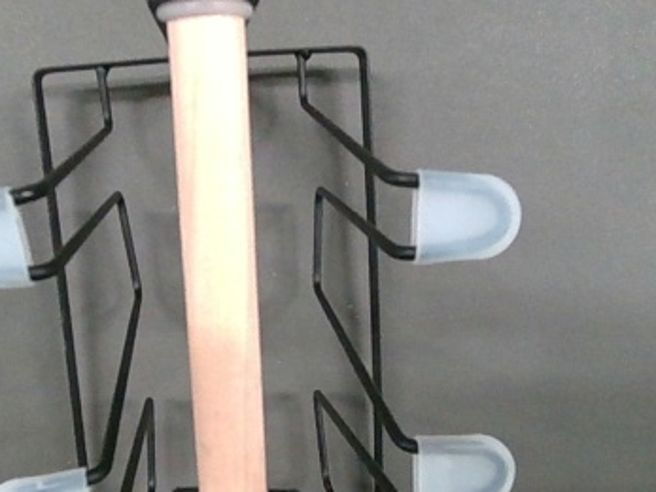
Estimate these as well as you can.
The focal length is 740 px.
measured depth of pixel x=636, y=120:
0.352 meters
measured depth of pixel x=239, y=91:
0.128 meters
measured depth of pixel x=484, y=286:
0.346 meters
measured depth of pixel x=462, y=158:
0.340 meters
